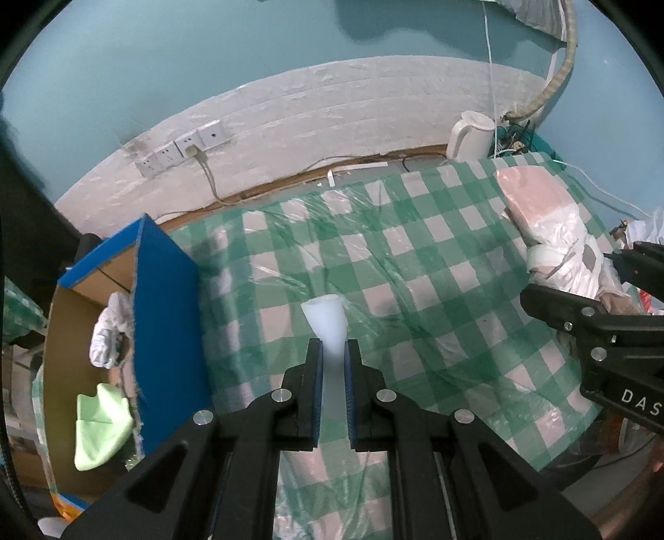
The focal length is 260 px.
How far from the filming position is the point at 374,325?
9.71 inches

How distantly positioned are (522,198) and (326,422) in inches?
8.78

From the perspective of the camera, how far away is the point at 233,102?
1.843 ft

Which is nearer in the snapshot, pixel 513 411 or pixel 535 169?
pixel 535 169

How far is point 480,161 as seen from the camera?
31.5cm

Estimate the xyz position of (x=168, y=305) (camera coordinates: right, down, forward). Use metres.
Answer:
(-0.156, 0.024, 0.210)

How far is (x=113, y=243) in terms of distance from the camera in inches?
8.44

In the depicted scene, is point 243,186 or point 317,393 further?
point 243,186

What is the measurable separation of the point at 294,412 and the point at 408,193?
11.94 inches

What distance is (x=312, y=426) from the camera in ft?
0.218

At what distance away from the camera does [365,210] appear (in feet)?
0.994

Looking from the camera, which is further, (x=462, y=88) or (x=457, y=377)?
(x=462, y=88)

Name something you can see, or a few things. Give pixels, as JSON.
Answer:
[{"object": "light green cloth", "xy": [101, 427]}]

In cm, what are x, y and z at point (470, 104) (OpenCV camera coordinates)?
(52.1, -65.2, 66.8)

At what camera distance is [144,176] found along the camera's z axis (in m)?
0.653

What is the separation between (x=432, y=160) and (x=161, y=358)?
1.021 metres

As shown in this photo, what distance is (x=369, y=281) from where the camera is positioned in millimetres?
269

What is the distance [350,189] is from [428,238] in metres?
0.115
